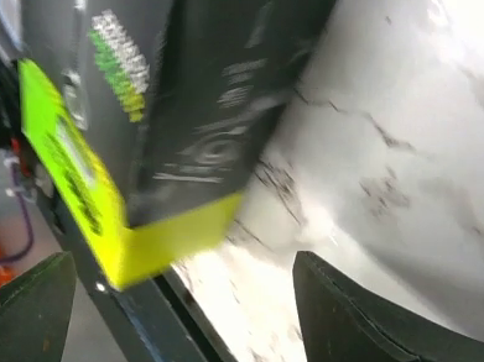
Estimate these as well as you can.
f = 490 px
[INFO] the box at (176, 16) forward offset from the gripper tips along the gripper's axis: 0.8 inches
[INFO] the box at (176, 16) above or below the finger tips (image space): above
